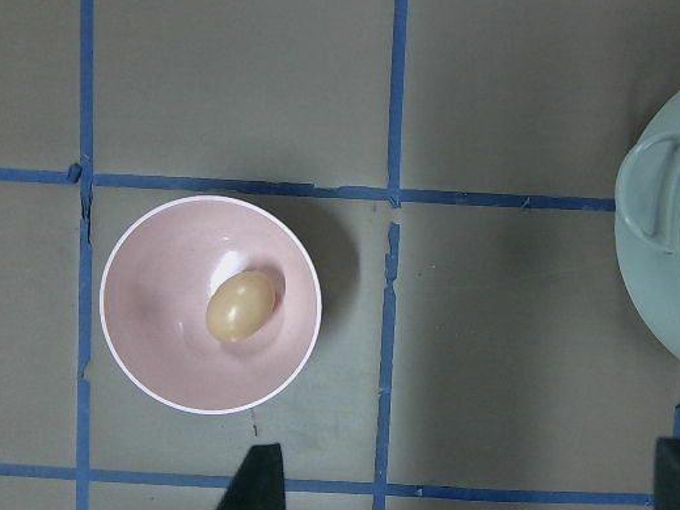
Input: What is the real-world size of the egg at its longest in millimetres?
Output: 64 millimetres
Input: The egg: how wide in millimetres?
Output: 43 millimetres
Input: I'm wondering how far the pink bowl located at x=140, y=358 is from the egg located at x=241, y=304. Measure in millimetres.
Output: 78 millimetres
